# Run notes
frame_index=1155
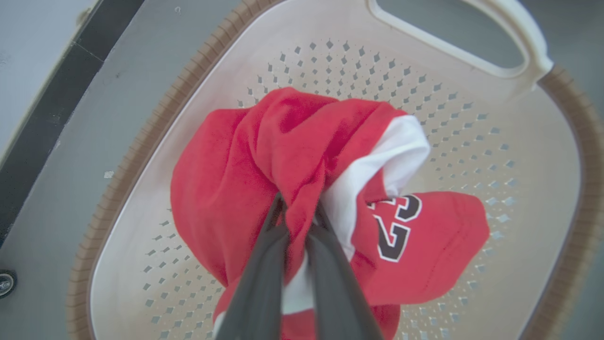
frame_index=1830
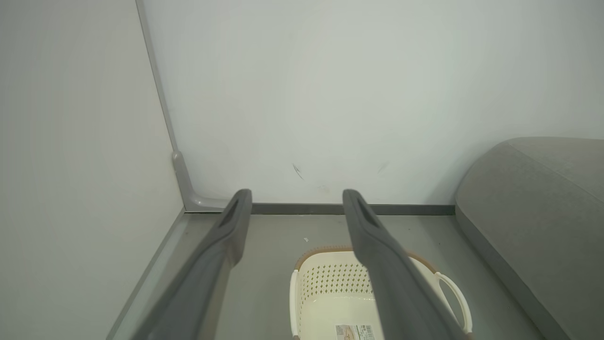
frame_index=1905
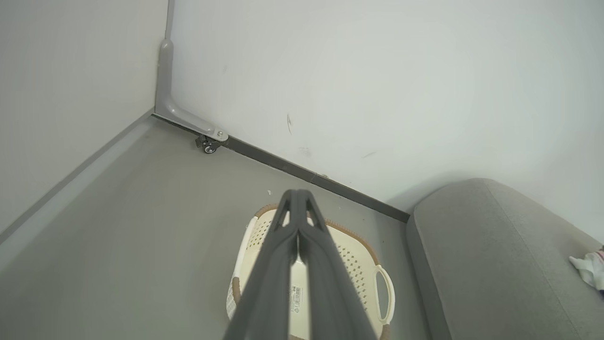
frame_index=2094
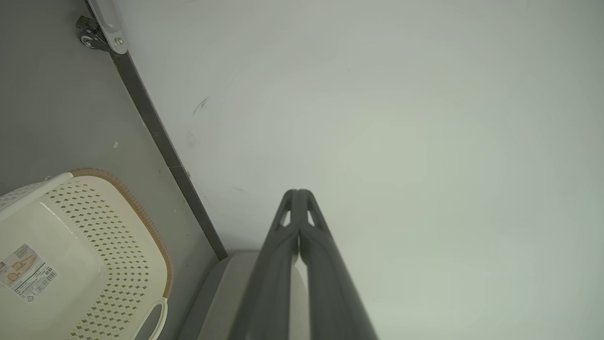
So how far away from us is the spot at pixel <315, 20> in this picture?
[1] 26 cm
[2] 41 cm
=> [2]
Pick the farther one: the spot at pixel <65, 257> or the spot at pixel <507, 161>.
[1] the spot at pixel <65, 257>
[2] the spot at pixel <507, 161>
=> [2]
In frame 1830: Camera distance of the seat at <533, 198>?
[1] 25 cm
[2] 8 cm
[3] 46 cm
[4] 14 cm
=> [3]
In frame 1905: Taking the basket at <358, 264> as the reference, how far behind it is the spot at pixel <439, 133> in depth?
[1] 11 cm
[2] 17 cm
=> [1]
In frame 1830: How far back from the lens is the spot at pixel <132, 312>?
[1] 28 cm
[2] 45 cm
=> [2]
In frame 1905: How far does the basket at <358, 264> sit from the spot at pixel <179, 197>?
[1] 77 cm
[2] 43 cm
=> [2]
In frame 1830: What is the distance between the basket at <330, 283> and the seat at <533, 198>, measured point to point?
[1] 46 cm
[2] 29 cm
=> [1]
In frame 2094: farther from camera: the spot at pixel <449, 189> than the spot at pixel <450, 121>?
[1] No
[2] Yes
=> [2]
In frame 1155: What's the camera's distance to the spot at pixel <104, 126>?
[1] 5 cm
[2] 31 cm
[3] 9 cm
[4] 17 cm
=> [2]
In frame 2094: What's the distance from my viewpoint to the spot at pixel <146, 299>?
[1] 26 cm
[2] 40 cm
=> [2]
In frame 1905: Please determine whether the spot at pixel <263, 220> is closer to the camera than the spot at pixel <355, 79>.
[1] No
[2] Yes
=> [2]
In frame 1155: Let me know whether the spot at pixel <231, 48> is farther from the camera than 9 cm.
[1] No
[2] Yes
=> [2]
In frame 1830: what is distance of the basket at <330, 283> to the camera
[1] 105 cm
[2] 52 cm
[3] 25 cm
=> [2]
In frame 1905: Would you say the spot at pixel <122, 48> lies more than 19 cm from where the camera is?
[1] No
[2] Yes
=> [2]
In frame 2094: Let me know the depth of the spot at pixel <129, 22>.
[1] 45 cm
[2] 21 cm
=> [1]
